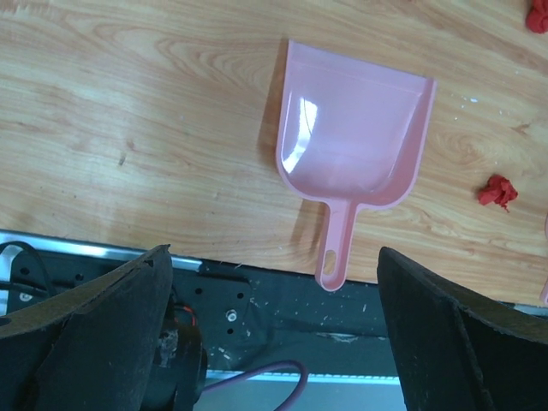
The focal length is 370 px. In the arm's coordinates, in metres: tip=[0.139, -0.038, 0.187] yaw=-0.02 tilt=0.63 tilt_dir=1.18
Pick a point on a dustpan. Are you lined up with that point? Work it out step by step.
Dustpan: at (353, 141)
Spot straight below the gripper: (219, 164)
Offset right in the image ≈ 0.125 m
Offset up in the image ≈ 0.016 m
Image right, in the arm's axes = (cos(yaw), sin(yaw)) = (cos(-0.02), sin(-0.02)) = (1.000, -0.020)
Image up, in the arm's axes = (-sin(yaw), cos(yaw)) = (0.020, 1.000)
Move = offset right * image right + offset up * image up = 0.125 * (1.000, -0.020) + 0.016 * (0.020, 1.000) = (0.125, 0.013) m
Target = tip + move = (0.139, -0.038) + (0.125, 0.013) = (0.264, -0.025) m
Length of the move = sqrt(0.125^2 + 0.013^2) = 0.126 m
Lined up (within 0.02 m)? 0.126 >= 0.02, so no
